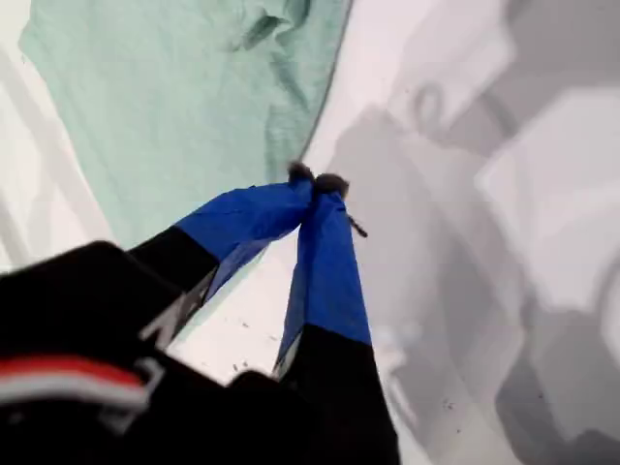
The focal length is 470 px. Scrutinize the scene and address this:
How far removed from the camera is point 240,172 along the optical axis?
0.852ft

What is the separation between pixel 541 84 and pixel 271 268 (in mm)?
152

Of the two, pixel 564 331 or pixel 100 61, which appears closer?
pixel 564 331

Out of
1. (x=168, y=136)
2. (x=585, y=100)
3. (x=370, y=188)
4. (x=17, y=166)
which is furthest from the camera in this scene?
(x=17, y=166)

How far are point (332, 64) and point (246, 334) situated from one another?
15.7 cm

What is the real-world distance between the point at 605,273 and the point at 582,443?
0.06 meters

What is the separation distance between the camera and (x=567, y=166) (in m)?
0.16

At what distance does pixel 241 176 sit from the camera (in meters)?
0.26

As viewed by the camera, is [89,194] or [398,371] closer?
[398,371]

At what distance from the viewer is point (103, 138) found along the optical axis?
0.37 metres

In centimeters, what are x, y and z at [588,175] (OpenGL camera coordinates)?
(8.9, 1.8, -15.2)

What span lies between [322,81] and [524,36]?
8.4 centimetres

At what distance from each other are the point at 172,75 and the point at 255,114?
8.6cm

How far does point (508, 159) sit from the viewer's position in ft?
0.55

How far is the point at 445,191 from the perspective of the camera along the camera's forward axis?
185mm

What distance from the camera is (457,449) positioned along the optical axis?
197mm

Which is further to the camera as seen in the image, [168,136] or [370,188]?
[168,136]

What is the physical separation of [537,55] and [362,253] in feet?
0.34

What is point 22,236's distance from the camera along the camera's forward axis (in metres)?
0.56

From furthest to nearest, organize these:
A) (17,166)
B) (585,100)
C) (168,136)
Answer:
1. (17,166)
2. (168,136)
3. (585,100)

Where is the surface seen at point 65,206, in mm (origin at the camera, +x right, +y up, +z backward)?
(-232, 25, -461)

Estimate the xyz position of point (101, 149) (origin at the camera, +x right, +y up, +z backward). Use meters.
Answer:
(-0.163, 0.066, -0.379)

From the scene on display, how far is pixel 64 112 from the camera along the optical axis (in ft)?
1.38
